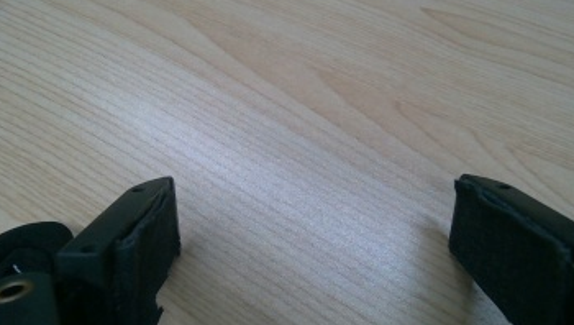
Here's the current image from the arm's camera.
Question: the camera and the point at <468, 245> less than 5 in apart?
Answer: Yes.

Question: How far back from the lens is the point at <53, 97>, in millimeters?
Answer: That's 130 mm.

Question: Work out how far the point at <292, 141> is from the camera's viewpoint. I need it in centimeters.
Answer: I'd say 12.2 cm.

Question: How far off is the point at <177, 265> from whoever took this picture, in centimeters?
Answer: The camera is 10.1 cm from the point at <177, 265>.

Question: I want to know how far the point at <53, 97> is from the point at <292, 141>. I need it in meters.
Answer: approx 0.090 m

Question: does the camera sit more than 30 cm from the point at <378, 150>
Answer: No.

